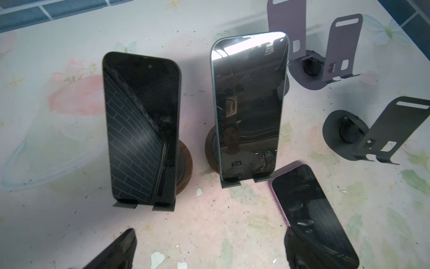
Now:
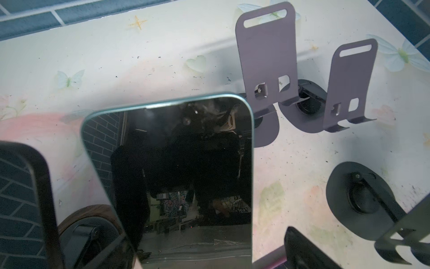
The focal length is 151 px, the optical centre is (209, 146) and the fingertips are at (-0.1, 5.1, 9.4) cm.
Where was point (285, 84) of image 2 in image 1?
[297, 47]
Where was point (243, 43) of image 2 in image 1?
[272, 15]
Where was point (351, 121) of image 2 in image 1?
[342, 77]
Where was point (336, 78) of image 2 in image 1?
[333, 43]
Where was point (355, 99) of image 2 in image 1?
[346, 60]
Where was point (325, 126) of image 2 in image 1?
[323, 80]
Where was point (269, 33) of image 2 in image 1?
[289, 8]
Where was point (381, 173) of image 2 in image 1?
[363, 118]
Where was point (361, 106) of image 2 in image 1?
[350, 66]
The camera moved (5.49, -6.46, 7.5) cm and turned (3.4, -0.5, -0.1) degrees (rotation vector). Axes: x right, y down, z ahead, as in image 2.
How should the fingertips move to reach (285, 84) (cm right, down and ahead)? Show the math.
Same point in image 1: (297, 47)
Lens distortion: small, but non-square pixels can throw off triangulation
Depth ≈ 15.3 cm
Right of the camera ≈ 7.8 cm
Down from the camera ≈ -6.0 cm
From the fingertips = (right, down, depth) − fingertips = (7.8, -6.0, 15.3) − (-0.1, 5.1, 9.4) = (7.9, -11.1, 5.9) cm
Between the fingers? no
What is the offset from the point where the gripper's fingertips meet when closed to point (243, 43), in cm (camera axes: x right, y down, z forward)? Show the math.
Same point in image 1: (272, 15)
Lens distortion: small
Without the rotation = (272, 15) rotated by (-3.4, 0.5, 0.1) degrees = (271, 30)
Shift in x = 271 − 243 = 28 px
Pixels from centre = 271 − 209 = 62 px
Depth = (focal length × move right − pixels from centre × move ahead) / shift = (151 × 5.49 − 62 × 7.5) / 28 = (828.99 − 465) / 28 = 363.99 / 28 = 13.0 cm
Right of the camera ≈ 3.0 cm
Down from the camera ≈ -8.3 cm
From the fingertips = (right, down, depth) − fingertips = (3.0, -8.3, 13.0) − (-0.1, 5.1, 9.4) = (3.1, -13.4, 3.6) cm
Between the fingers? no
